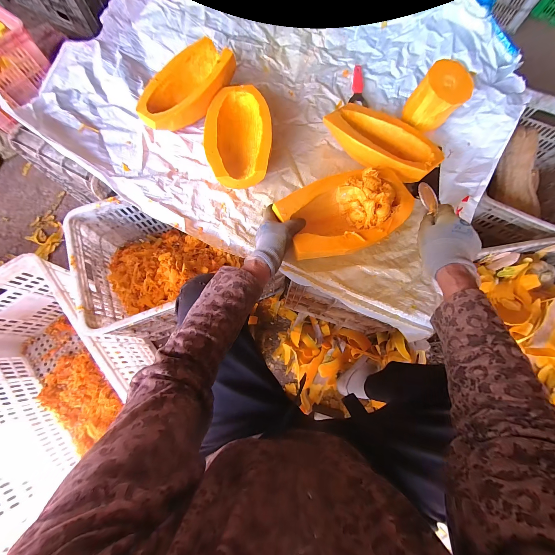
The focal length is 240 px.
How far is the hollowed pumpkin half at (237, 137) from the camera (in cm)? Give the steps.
Edge pixels: (237, 85), (237, 189)
True span ≈ 24.4 cm
Apparent span = 189 - 85 = 104 px
Depth = focal length * true span / apparent span = 240 * 24.4 / 104 = 56.3 cm
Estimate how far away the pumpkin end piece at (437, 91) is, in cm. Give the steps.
Edge pixels: (462, 64), (416, 128)
True span ≈ 19.1 cm
Apparent span = sqrt((462 - 416)^2 + (128 - 64)^2) = 79 px
Depth = focal length * true span / apparent span = 240 * 19.1 / 79 = 58.0 cm
